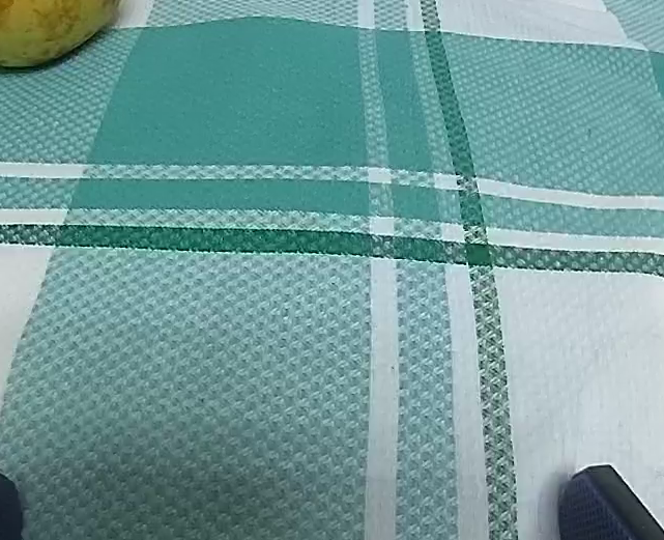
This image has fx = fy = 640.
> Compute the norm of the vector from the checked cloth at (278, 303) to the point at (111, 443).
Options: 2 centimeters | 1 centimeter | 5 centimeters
5 centimeters
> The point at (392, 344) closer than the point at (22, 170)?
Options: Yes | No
Yes
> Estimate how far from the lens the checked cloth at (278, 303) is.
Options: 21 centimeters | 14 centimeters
14 centimeters
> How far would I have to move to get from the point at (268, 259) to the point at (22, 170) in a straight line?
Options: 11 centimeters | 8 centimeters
8 centimeters
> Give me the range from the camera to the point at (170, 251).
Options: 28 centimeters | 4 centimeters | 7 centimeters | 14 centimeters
14 centimeters
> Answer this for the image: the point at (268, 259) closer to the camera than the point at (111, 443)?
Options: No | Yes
No
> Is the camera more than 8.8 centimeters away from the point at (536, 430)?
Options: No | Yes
Yes
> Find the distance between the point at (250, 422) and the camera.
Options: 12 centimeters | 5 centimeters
12 centimeters
